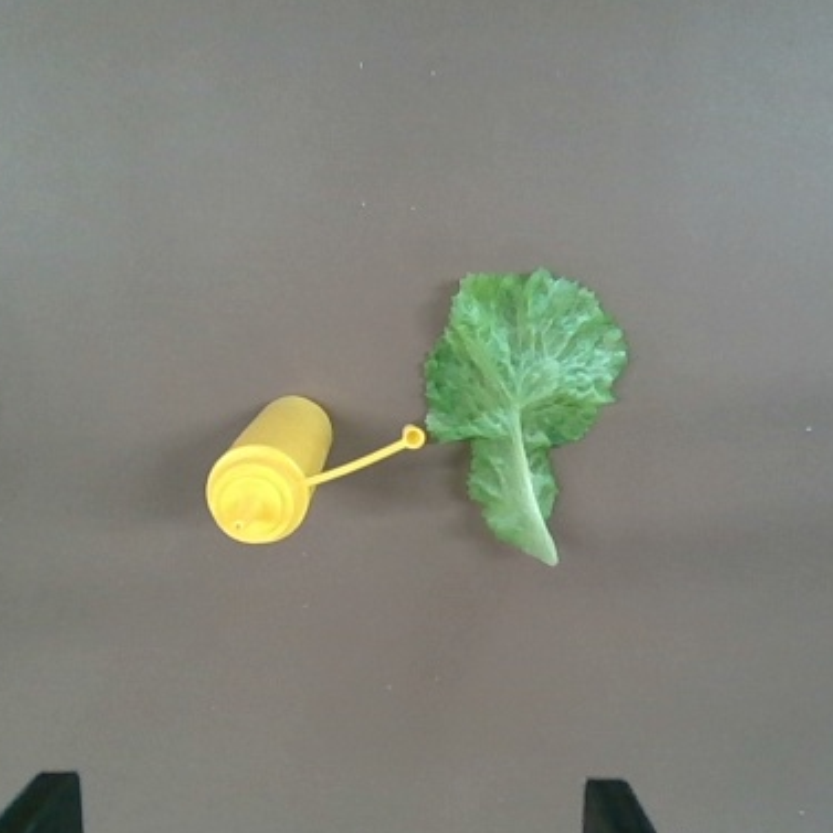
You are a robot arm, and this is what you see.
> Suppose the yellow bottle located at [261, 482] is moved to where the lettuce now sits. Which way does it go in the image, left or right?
Right.
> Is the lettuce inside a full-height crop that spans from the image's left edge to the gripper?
No.
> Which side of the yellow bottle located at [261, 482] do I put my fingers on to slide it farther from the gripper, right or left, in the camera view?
Right.
